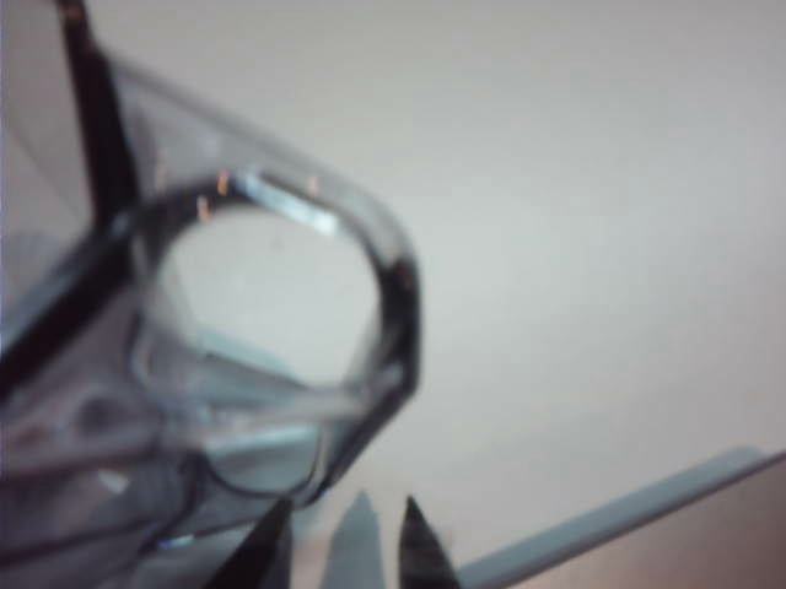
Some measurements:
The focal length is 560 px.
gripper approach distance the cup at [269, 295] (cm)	7.0
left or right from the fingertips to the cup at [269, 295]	left
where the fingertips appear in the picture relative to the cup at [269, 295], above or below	below
